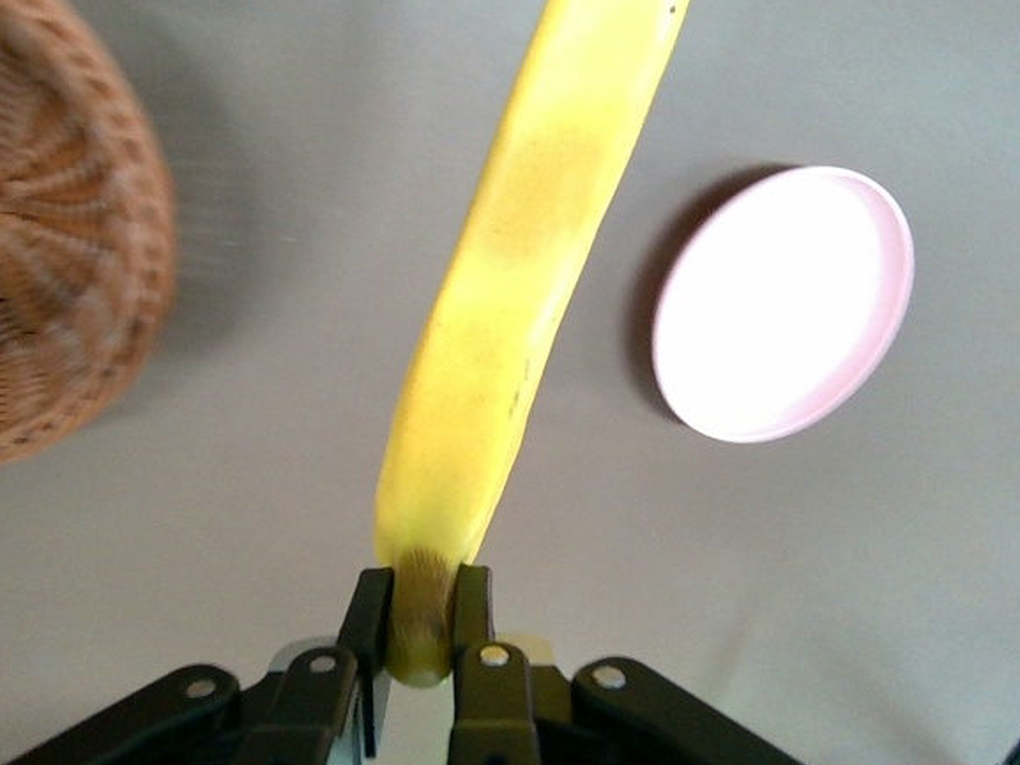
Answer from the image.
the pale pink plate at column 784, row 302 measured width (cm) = 19.9
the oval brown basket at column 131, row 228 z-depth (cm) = 28.5
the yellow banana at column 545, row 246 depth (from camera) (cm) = 13.7
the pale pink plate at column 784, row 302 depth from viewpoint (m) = 0.471
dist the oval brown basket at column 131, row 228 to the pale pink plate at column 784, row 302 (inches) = 15.9
